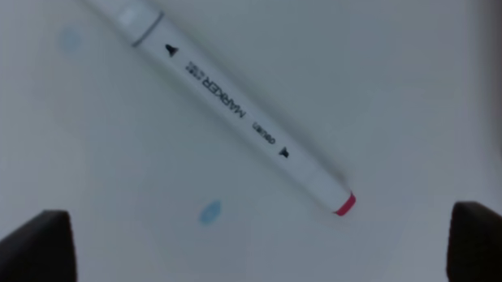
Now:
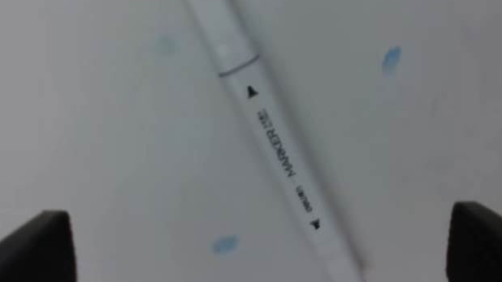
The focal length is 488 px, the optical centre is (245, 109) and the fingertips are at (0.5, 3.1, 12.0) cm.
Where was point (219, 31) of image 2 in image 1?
[114, 0]
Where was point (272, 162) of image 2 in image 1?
[219, 109]
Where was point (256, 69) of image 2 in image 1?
[165, 27]
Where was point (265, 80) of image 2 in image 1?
[180, 35]
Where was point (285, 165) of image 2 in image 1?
[233, 108]
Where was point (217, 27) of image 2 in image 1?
out of view
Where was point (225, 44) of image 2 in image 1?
[126, 12]
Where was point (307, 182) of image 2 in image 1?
[260, 117]
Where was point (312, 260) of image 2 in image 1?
[295, 191]
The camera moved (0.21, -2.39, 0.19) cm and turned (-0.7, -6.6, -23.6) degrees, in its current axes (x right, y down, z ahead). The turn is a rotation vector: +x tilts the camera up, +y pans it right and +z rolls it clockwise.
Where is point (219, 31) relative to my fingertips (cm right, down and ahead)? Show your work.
Same point in image 1: (114, 0)
Lens distortion: small
Without the rotation = (114, 0) rotated by (0.7, 6.6, 23.6) degrees = (225, -36)
Disparity in y = -36 - 31 = -67 px
Pixels from centre = -36 - 109 = -145 px
Depth = (focal length × move down - pixels from centre × move ahead) / disparity = (488 × (-2.39) - (-145) × 0.19) / (-67) = (-1166.32 - (-27.55)) / (-67) = -1138.77 / (-67) = 17.0 cm
Right of the camera = (x - centre x) × depth / focal length = (219 - 245) × 17.0 / 488 = -0.9 cm
Down from the camera = (y - centre y) × depth / focal length = (31 - 109) × 17.0 / 488 = -2.7 cm
Offset = (right, down, depth) - fingertips = (-0.9, -2.7, 17.0) - (0.5, 3.1, 12.0) = (-1.4, -5.8, 5.0) cm
Is that point where the fingertips would close? no
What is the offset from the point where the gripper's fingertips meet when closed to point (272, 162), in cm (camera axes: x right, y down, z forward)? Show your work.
Same point in image 1: (219, 109)
Lens distortion: small
Without the rotation = (219, 109) rotated by (0.7, 6.6, 23.6) degrees = (277, 104)
Disparity in y = 104 - 162 = -58 px
Pixels from centre = 104 - 109 = -5 px
Depth = (focal length × move down - pixels from centre × move ahead) / disparity = (488 × (-2.39) - (-5) × 0.19) / (-58) = (-1166.32 - (-0.95)) / (-58) = -1165.37 / (-58) = 20.1 cm
Right of the camera = (x - centre x) × depth / focal length = (272 - 245) × 20.1 / 488 = 1.1 cm
Down from the camera = (y - centre y) × depth / focal length = (162 - 109) × 20.1 / 488 = 2.2 cm
Offset = (right, down, depth) - fingertips = (1.1, 2.2, 20.1) - (0.5, 3.1, 12.0) = (0.6, -0.9, 8.1) cm
Is that point where the fingertips would close? no
